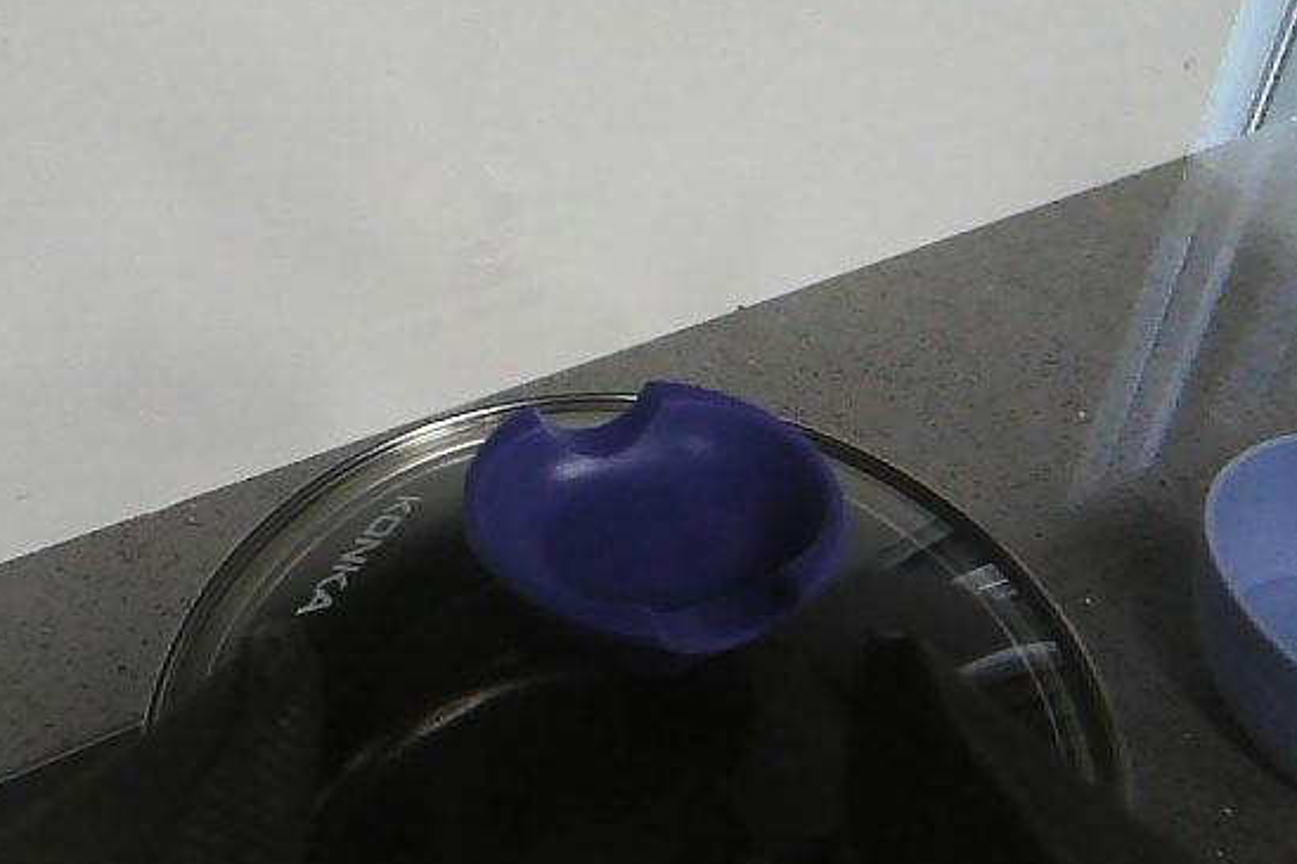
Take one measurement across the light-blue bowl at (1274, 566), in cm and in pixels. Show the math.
Physical span ~ 10.8 cm
Opposite edges: (1274, 439), (1274, 758)
Span in the image = 758 - 439 = 319 px
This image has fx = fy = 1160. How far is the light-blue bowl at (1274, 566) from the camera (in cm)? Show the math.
Depth = focal length * physical span / span in the image = 1160 * 10.8 / 319 = 39.3 cm
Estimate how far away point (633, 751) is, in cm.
20.2
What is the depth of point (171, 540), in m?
0.443
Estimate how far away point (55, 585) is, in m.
0.422
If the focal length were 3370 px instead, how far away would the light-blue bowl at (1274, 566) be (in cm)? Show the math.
Depth = focal length * physical span / span in the image = 3370 * 10.8 / 319 = 114.1 cm
